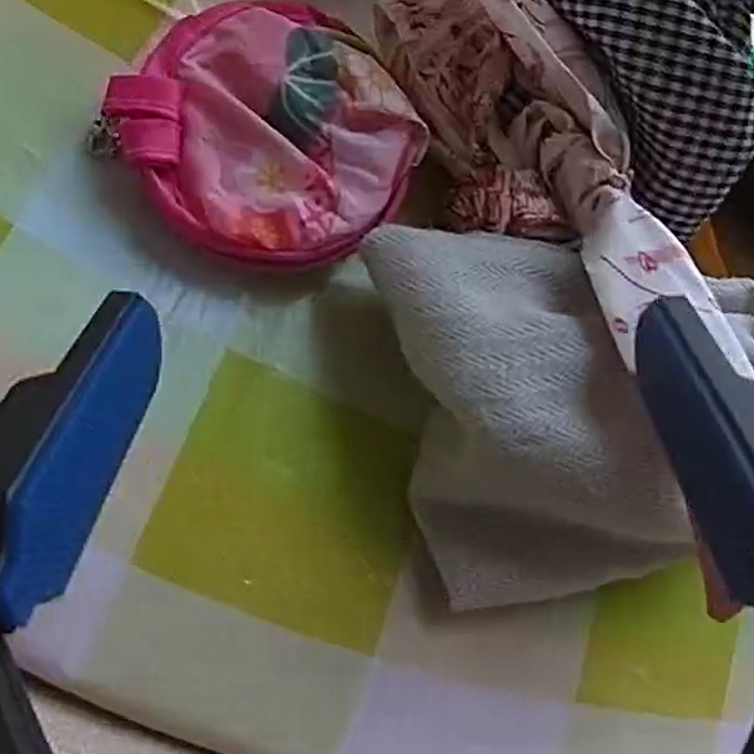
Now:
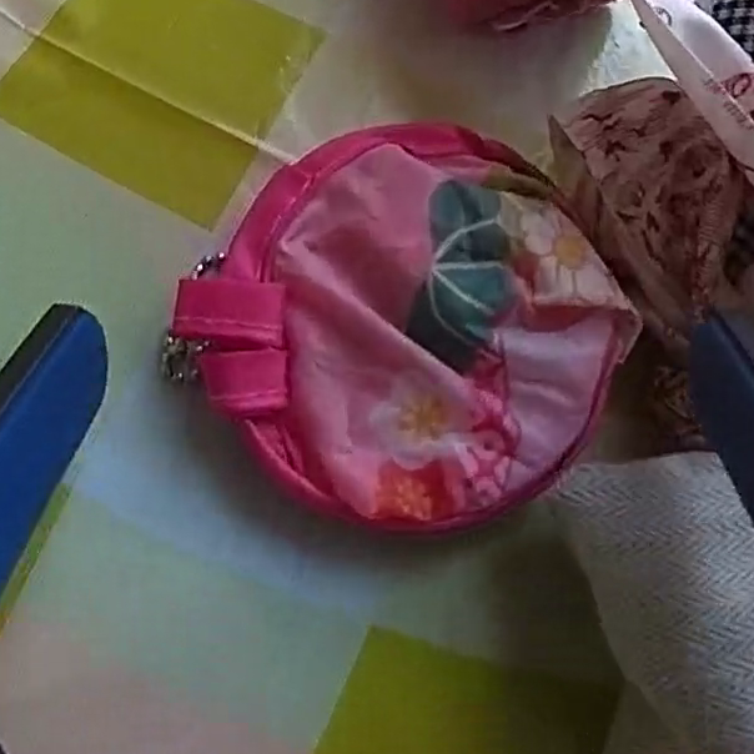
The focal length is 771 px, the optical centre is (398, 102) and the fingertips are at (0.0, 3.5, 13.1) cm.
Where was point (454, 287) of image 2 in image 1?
[298, 90]
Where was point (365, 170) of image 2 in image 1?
[242, 19]
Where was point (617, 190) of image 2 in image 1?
[418, 55]
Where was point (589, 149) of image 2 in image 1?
[399, 22]
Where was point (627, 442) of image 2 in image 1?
[421, 223]
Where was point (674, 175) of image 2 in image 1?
[461, 50]
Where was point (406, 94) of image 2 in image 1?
out of view
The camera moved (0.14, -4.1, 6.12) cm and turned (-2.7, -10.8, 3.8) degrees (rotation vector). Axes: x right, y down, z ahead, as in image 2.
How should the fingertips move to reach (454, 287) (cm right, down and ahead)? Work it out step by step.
In image 1: (298, 90)
Lens distortion: small
Corrected for the turn = (298, 90) rotated by (2.7, 10.8, -3.8) degrees = (442, 56)
Disparity in y = 56 − 287 = -231 px
Pixels from centre = 56 − 102 = -46 px
Depth = (focal length × move down − pixels from centre × move ahead) ÷ disparity = (771 × (-4.1) − (-46) × 6.12) ÷ (-231) = (-3161.1 − (-281.52)) ÷ (-231) = -2879.58 ÷ (-231) = 12.5 cm
Right of the camera = (x − centre x) × depth ÷ focal length = (454 − 398) × 12.5 ÷ 771 = 0.9 cm
Down from the camera = (y − centre y) × depth ÷ focal length = (287 − 102) × 12.5 ÷ 771 = 3.0 cm
Offset = (right, down, depth) − fingertips = (0.9, 3.0, 12.5) − (0.0, 3.5, 13.1) = (0.9, -0.5, -0.6) cm
Between the fingers? yes
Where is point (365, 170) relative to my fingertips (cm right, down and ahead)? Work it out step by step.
In image 1: (242, 19)
Lens distortion: small
Corrected for the turn = (242, 19) rotated by (2.7, 10.8, -3.8) degrees = (383, -10)
Disparity in y = -10 − 170 = -180 px
Pixels from centre = -10 − 102 = -112 px
Depth = (focal length × move down − pixels from centre × move ahead) ÷ disparity = (771 × (-4.1) − (-112) × 6.12) ÷ (-180) = (-3161.1 − (-685.44)) ÷ (-180) = -2475.66 ÷ (-180) = 13.8 cm
Right of the camera = (x − centre x) × depth ÷ focal length = (365 − 398) × 13.8 ÷ 771 = -0.6 cm
Down from the camera = (y − centre y) × depth ÷ focal length = (170 − 102) × 13.8 ÷ 771 = 1.2 cm
Offset = (right, down, depth) − fingertips = (-0.6, 1.2, 13.8) − (0.0, 3.5, 13.1) = (-0.6, -2.3, 0.7) cm
Between the fingers? no
